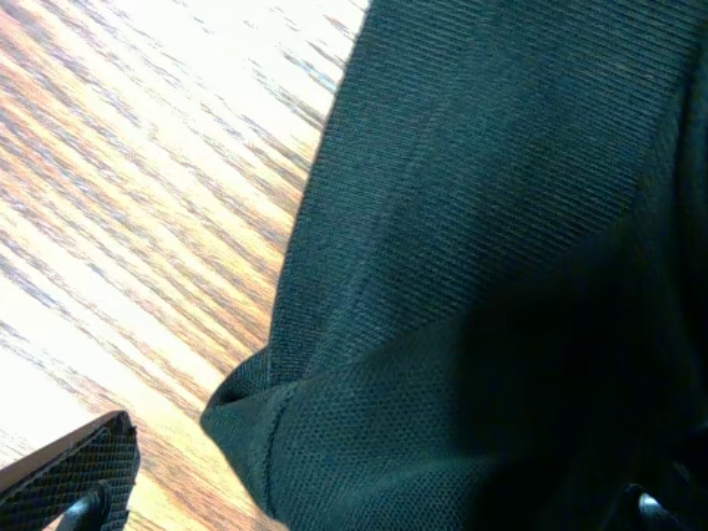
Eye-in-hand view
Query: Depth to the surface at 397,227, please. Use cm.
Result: About 9.9 centimetres from the camera.
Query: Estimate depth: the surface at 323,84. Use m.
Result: I'd say 0.099 metres.
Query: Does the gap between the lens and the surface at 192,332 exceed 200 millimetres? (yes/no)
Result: no
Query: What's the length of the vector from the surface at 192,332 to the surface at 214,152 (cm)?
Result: Approximately 4.7 centimetres.
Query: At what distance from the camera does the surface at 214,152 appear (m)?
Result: 0.107 metres, roughly.
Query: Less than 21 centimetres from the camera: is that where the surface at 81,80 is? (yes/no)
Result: yes
